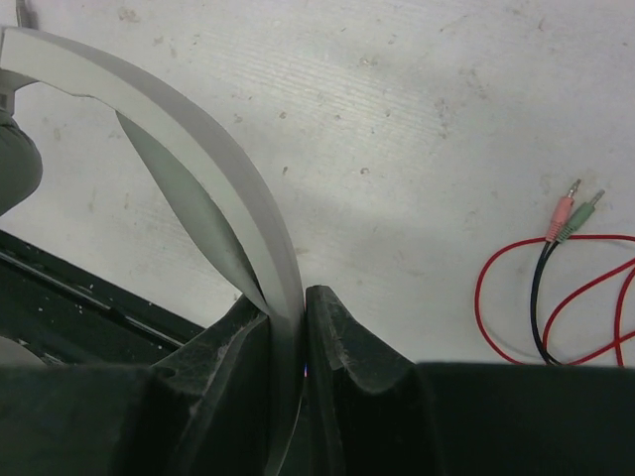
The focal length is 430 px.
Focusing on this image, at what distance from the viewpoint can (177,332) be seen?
38.2cm

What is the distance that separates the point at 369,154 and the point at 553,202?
0.136 m

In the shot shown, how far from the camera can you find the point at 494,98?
313 mm

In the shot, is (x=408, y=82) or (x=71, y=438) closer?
(x=71, y=438)

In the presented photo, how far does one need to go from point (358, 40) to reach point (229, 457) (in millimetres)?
321

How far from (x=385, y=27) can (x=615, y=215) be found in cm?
21.2

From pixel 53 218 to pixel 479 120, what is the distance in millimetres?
377

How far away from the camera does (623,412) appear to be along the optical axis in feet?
0.106

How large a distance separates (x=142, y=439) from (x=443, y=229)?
1.045 ft

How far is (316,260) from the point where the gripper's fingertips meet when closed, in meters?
0.202

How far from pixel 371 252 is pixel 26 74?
0.901 ft

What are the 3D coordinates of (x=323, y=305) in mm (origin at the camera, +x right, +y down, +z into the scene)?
(2, 18, 114)

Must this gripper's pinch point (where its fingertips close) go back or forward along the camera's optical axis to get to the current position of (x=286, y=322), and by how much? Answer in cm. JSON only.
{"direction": "back", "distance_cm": 4.2}

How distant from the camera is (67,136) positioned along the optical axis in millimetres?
375

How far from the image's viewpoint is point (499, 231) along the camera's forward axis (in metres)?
0.324

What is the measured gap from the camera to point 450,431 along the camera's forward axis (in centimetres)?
3.1

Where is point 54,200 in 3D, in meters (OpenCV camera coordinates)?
(-0.245, -0.035, 0.386)

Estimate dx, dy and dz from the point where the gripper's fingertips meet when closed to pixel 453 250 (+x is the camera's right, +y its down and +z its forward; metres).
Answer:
(0.113, -0.009, 0.182)

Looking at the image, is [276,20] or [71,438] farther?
[276,20]

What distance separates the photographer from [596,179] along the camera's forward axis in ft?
1.013

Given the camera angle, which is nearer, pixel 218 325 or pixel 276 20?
pixel 218 325

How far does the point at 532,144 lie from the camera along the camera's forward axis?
313 mm

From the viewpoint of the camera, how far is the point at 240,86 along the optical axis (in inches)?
13.50

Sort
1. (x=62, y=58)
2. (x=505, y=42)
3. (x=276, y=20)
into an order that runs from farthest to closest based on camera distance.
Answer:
(x=276, y=20)
(x=505, y=42)
(x=62, y=58)

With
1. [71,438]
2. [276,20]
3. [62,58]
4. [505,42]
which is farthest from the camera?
[276,20]

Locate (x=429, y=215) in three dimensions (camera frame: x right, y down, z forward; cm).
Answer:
(8.4, -1.7, 33.1)

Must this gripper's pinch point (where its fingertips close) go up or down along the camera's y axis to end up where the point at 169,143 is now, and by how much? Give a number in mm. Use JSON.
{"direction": "up", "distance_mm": 40}
